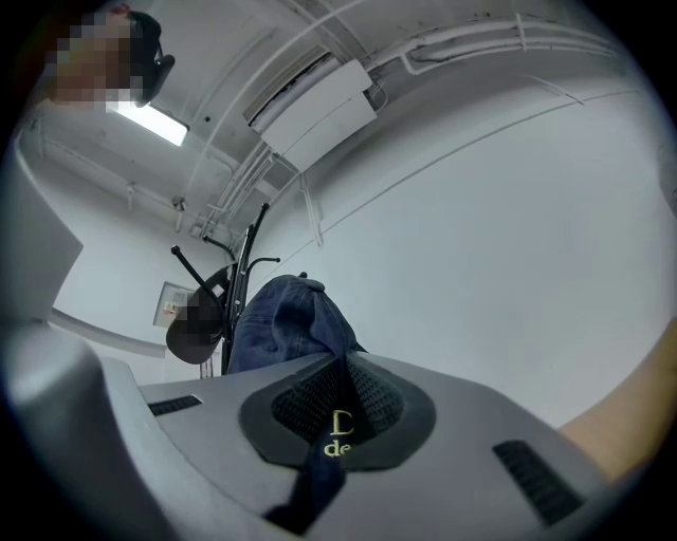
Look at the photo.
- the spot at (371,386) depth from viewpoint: 76 mm
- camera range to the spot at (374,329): 737 mm
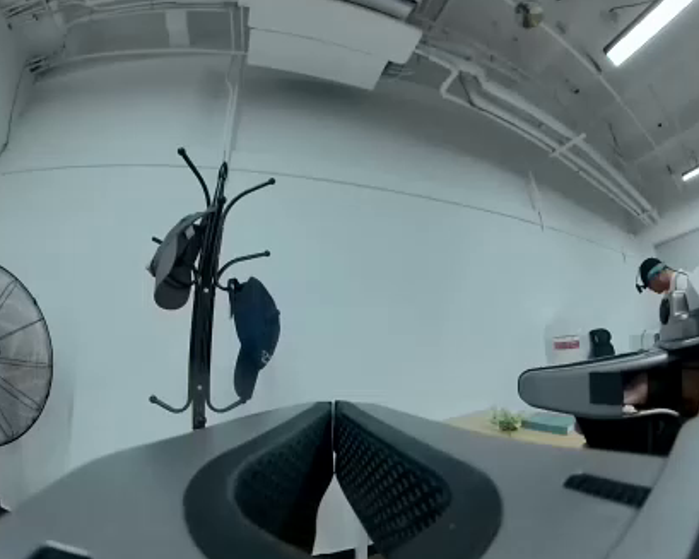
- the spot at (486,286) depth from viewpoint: 1825 mm
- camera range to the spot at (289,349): 1261 mm
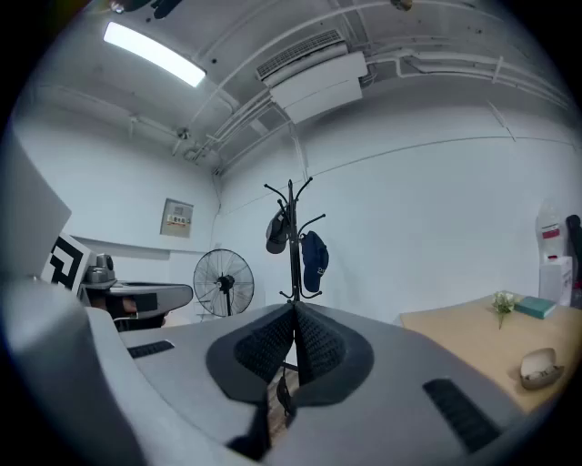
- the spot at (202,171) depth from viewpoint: 2446 mm
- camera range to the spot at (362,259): 1122 mm
